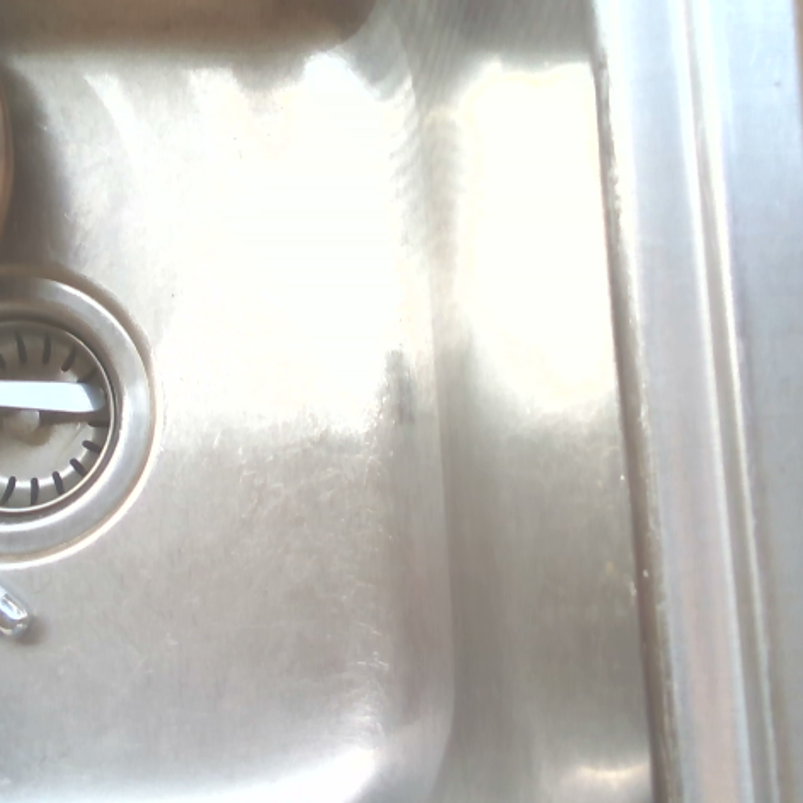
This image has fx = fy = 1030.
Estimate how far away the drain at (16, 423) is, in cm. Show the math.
Actual size ≈ 7.6 cm
Opposite edges: (16, 322), (16, 512)
Size in pixels = 512 - 322 = 190 px
Depth = focal length × actual size / size in pixels = 1030 × 7.6 / 190 = 41.2 cm
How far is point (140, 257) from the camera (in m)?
0.406
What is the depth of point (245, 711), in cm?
39.3
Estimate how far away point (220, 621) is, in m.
0.395
